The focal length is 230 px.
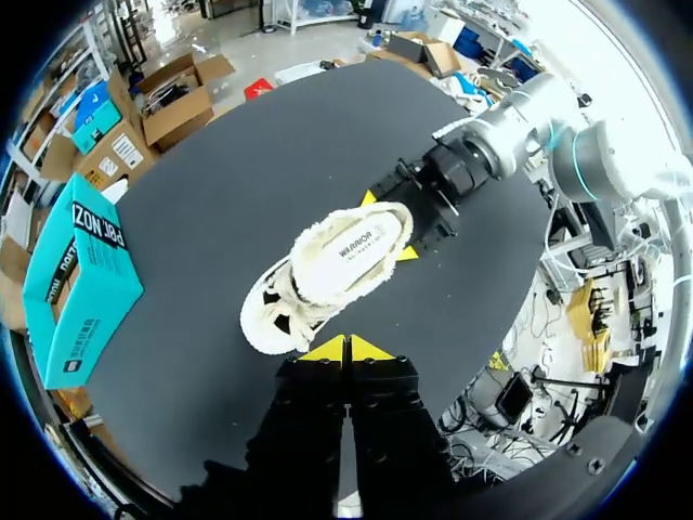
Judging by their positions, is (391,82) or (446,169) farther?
(391,82)

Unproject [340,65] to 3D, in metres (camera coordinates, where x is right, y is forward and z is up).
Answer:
(-0.057, 1.189, 1.304)

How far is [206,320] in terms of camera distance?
0.877ft

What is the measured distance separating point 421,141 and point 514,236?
0.912ft

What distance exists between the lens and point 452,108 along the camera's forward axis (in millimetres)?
472

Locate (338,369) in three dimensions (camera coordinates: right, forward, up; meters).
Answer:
(-0.004, 0.084, -0.047)

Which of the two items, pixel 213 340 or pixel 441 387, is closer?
pixel 213 340

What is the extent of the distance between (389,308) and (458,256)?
0.493ft

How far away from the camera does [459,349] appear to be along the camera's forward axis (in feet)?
1.02

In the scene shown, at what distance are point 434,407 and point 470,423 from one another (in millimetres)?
964

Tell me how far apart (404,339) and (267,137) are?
40.6 cm

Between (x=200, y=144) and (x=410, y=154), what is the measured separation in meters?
0.41

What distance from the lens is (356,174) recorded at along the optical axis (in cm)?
36.0

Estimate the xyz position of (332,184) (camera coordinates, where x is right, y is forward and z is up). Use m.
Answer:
(-0.025, 0.349, 0.109)

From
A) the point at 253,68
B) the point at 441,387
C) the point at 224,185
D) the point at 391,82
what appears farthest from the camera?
the point at 253,68

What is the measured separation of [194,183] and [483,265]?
0.52 metres

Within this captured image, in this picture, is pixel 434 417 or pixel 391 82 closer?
pixel 434 417

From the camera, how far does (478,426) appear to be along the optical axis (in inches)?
31.20

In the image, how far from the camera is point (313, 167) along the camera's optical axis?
0.35 m

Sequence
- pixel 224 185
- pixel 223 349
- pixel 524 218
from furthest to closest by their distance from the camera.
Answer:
pixel 524 218
pixel 224 185
pixel 223 349

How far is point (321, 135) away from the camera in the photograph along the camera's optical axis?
373 mm

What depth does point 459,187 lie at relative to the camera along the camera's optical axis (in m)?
0.23

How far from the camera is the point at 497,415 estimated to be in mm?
691
